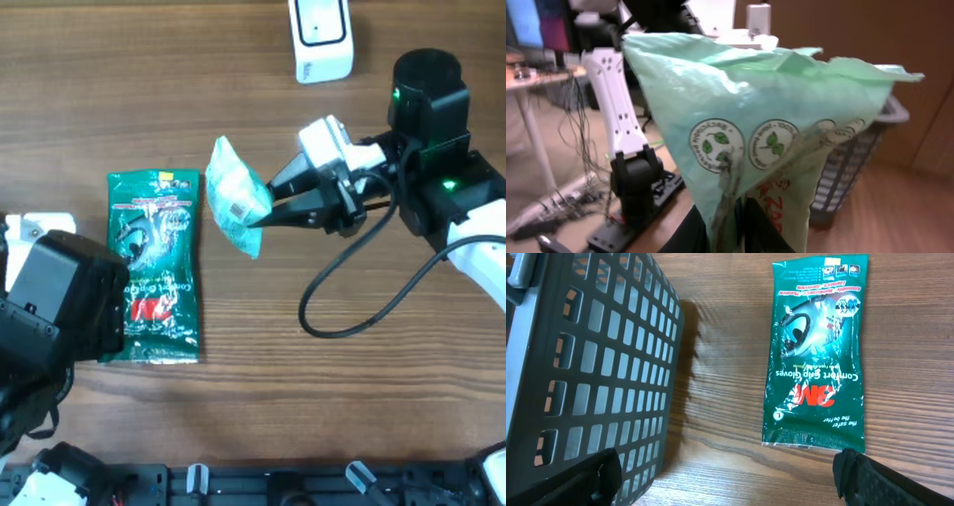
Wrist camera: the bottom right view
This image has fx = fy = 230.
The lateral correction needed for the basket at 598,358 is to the left.
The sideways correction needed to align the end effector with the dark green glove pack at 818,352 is 13.1 centimetres to the right.
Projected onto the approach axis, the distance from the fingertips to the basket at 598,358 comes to 11.8 centimetres.
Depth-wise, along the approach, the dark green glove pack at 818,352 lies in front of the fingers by 25.1 centimetres.
